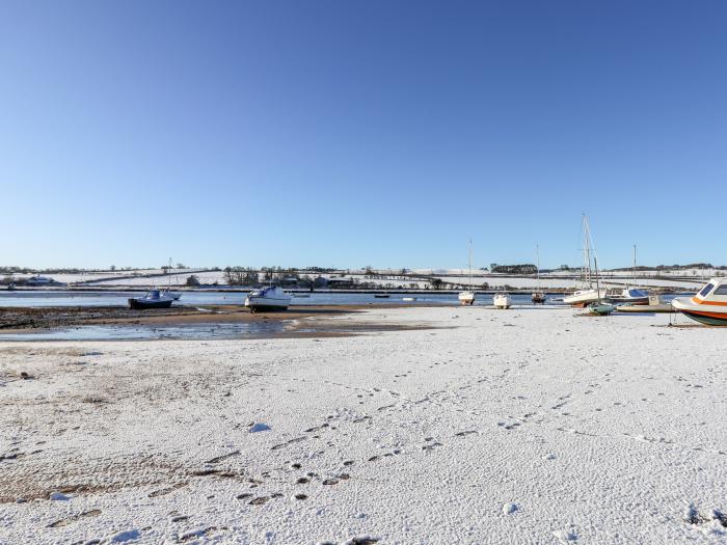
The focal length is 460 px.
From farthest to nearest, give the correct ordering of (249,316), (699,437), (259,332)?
(249,316) > (259,332) > (699,437)

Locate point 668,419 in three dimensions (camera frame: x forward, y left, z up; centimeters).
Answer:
(688, -457, -221)

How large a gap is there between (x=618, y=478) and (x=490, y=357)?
869cm

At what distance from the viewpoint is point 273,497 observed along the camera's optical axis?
4.49m

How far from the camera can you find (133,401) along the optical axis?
855 centimetres

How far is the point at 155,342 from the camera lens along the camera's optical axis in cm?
1972

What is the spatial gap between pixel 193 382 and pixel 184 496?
19.9ft

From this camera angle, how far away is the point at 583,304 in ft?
183

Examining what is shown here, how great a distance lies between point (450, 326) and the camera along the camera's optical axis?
1110 inches

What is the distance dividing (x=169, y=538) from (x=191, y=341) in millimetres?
17575

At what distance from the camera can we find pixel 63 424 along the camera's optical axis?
7078mm

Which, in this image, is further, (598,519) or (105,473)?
(105,473)

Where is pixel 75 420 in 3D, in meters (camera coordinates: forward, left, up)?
(7.23, 4.54, -2.34)

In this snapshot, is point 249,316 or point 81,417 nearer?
point 81,417

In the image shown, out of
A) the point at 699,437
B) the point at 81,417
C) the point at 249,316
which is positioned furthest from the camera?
the point at 249,316

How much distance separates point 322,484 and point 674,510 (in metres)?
3.31

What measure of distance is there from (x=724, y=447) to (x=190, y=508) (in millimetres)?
6202

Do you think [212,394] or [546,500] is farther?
[212,394]

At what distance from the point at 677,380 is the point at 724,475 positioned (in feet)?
18.5

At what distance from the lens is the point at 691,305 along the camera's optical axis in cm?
2466

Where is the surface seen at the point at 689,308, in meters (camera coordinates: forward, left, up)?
(24.67, -17.50, -1.95)

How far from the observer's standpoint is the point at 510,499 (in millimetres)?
4418

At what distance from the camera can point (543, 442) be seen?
236 inches
